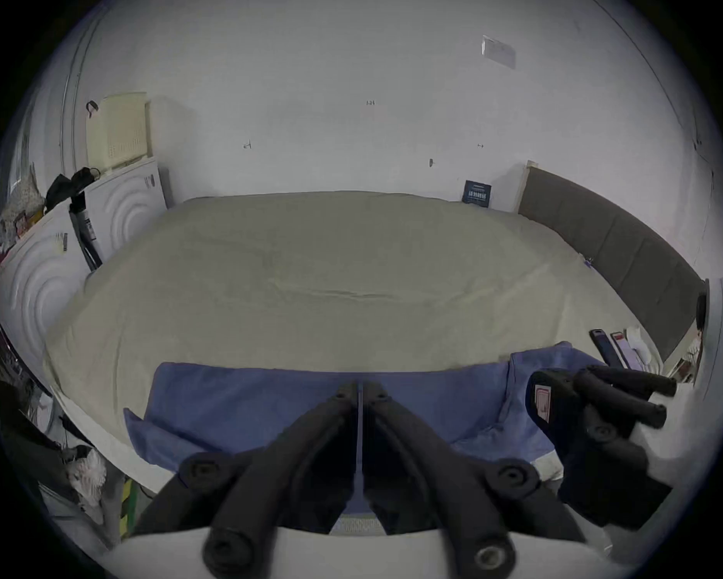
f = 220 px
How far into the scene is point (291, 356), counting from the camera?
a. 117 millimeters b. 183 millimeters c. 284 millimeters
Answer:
c.
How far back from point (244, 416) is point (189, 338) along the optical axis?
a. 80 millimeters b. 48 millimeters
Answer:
a.
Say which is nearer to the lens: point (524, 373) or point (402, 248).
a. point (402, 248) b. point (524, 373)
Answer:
b.
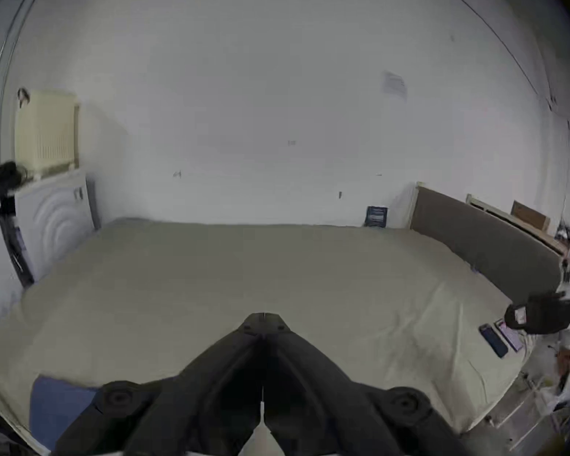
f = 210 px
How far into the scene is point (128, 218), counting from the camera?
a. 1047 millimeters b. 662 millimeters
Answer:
a.
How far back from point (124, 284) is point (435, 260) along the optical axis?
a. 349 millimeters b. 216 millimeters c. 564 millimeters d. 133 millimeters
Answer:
a.
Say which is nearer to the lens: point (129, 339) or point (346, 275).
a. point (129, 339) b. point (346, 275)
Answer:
a.
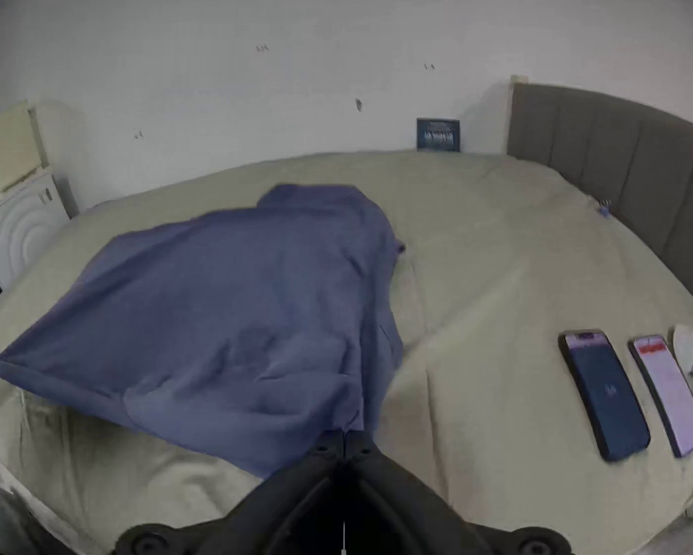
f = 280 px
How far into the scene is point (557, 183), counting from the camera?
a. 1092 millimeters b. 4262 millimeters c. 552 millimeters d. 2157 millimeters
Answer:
c.
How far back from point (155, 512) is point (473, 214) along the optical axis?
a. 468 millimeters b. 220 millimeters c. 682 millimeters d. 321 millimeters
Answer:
d.
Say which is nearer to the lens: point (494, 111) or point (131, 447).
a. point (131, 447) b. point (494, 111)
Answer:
a.
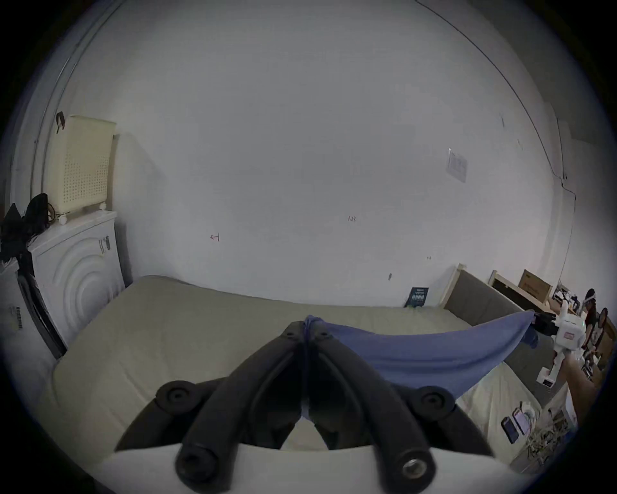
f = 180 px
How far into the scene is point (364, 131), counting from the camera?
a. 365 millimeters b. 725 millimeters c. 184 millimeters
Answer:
b.
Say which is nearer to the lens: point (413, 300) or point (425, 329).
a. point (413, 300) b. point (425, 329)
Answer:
b.
